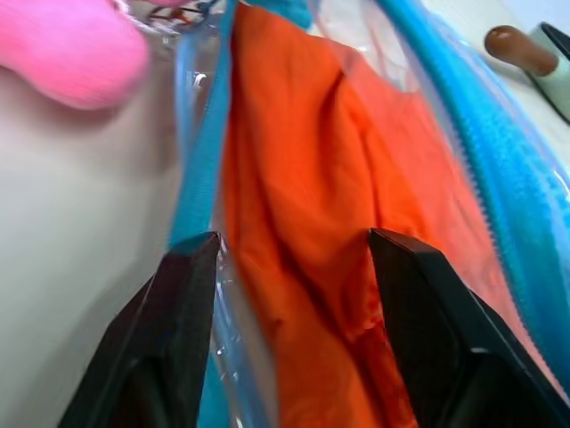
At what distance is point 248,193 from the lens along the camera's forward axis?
0.345ft

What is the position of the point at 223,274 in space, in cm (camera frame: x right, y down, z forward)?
(-1.6, 1.7, 10.1)

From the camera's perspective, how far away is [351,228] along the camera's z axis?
0.335 feet

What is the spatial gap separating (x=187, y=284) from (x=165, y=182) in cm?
5.6

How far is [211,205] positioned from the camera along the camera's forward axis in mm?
104

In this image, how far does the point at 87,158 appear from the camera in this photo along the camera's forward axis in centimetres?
11.4

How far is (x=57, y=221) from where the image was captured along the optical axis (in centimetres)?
10.1

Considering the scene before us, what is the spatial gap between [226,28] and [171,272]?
9.6cm

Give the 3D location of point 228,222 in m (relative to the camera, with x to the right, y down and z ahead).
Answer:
(-0.015, 0.002, 0.105)

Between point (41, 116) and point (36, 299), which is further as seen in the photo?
point (41, 116)

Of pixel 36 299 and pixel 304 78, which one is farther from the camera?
pixel 304 78

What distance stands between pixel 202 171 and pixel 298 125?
3.4 cm

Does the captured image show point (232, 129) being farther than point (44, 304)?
Yes

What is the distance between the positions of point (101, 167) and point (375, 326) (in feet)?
0.319

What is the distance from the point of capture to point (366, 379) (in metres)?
0.095

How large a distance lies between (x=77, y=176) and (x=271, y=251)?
0.066 m

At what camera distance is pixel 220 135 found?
0.365 feet

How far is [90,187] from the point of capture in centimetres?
11.0

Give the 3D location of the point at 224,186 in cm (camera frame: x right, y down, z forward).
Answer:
(-1.7, -0.8, 10.9)

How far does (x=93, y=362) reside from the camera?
0.061 m

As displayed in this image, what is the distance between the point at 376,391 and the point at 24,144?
0.126m
